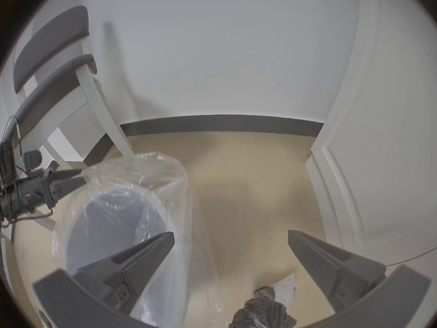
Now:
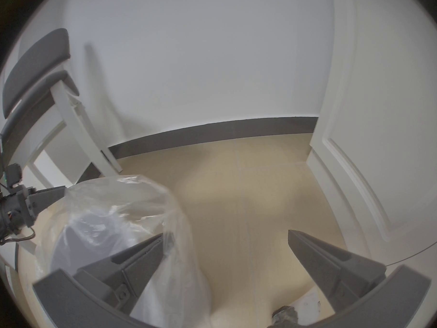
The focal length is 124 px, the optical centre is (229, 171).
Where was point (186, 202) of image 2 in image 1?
[192, 185]
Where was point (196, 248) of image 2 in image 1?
[197, 226]
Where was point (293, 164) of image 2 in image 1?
[292, 164]
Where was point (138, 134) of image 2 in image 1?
[150, 116]
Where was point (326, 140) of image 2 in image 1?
[326, 149]
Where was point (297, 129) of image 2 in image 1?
[303, 131]
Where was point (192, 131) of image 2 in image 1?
[203, 119]
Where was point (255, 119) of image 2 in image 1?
[265, 116]
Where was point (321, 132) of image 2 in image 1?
[322, 140]
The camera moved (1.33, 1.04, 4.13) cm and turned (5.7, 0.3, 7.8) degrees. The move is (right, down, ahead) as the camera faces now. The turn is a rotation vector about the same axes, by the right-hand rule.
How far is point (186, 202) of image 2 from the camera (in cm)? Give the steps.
Same point in image 1: (192, 185)
Lens distortion: small
With the camera's turn undone = (192, 185) rotated by (-5.7, -0.3, -7.8) degrees = (194, 203)
Parallax in x = 194 - 186 = 8 px, too small to triangulate
Estimated depth ≈ 37.6 cm
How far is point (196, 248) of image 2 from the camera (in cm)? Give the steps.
Same point in image 1: (197, 226)
Lens distortion: too large to triangulate
Estimated depth ≈ 28.0 cm
